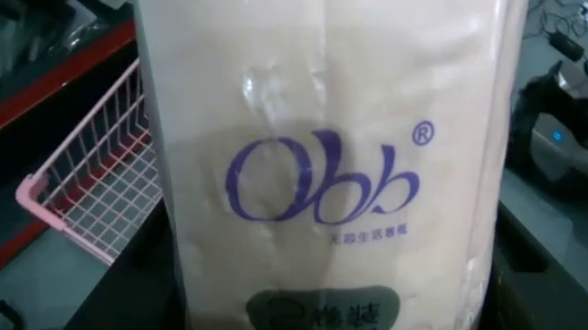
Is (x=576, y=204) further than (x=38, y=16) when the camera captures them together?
Yes

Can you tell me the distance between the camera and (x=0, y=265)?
0.96m

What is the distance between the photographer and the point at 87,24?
794 mm

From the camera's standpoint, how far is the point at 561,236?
150.5cm

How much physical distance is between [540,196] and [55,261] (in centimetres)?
177.4

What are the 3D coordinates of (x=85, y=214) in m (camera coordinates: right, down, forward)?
(-0.639, 0.154, 1.124)

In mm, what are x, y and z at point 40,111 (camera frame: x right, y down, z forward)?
(-550, -115, 798)

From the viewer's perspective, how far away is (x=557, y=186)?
58.19 inches

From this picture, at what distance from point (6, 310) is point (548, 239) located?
183.7cm

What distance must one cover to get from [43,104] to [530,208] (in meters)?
1.69

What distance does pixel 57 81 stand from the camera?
0.77 metres

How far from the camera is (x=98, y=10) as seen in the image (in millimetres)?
815

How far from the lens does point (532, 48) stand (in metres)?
1.82

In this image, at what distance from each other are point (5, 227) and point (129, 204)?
1.044 feet

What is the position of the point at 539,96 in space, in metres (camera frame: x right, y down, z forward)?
(0.991, -0.275, 1.504)

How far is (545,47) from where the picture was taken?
1.85 m

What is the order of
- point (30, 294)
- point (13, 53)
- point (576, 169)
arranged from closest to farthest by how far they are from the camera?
point (13, 53) → point (30, 294) → point (576, 169)

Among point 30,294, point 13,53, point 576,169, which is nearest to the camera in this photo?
point 13,53

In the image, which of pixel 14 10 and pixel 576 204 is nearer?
pixel 14 10

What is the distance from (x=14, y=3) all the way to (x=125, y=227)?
66.4cm

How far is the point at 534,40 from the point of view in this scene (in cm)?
185.1

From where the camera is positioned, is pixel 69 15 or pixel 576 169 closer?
pixel 69 15

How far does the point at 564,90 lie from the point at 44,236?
1856 millimetres
